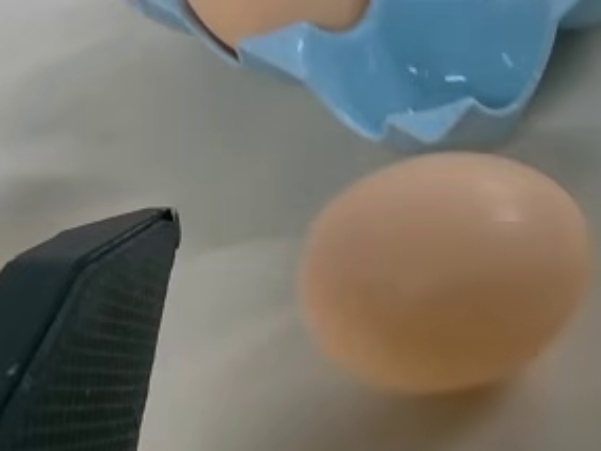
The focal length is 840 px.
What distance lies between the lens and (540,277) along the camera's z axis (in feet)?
0.393

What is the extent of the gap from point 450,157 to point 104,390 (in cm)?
7.3

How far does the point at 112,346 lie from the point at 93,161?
0.500 ft

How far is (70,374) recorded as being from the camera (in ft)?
0.238

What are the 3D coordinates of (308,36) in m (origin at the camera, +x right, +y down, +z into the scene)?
(0.002, -0.040, 0.176)

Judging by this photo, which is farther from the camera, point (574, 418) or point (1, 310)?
point (574, 418)

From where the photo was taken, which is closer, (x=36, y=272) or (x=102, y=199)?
(x=36, y=272)

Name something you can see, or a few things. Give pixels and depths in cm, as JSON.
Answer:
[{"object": "egg", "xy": [448, 268], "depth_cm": 11.9}, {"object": "carton", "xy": [464, 17], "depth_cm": 17.5}]

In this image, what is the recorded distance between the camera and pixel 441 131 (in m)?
0.165

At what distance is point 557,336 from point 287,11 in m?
0.095

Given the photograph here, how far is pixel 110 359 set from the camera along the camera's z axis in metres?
0.082

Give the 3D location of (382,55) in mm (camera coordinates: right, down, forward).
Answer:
(18, -36, 177)

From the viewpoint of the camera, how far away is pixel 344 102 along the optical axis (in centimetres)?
17.5

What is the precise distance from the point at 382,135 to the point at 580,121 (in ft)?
0.148

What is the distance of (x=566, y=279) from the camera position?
0.404ft

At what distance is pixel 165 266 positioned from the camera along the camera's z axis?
10.1cm

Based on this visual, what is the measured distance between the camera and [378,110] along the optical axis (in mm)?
176

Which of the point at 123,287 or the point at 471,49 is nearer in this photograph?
the point at 123,287
